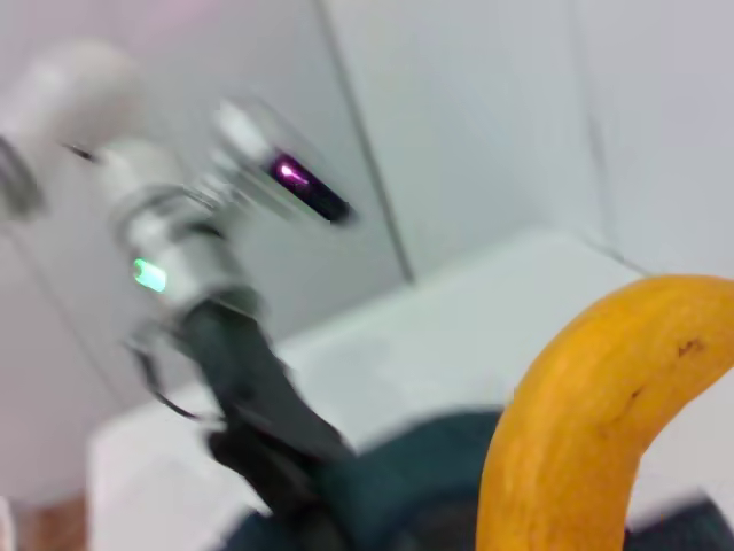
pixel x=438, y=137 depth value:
41 in
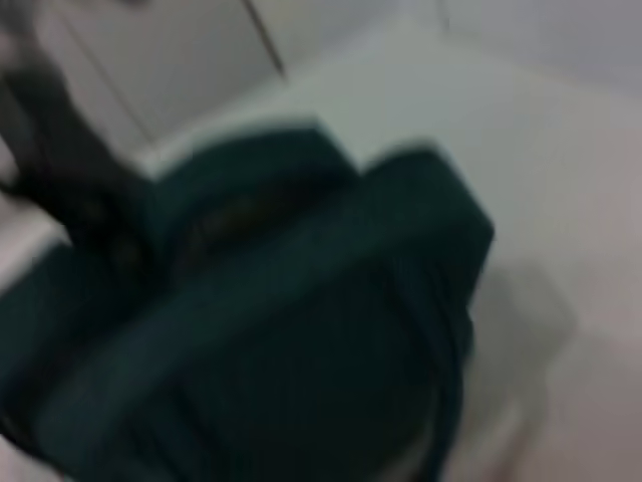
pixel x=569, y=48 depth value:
22 in
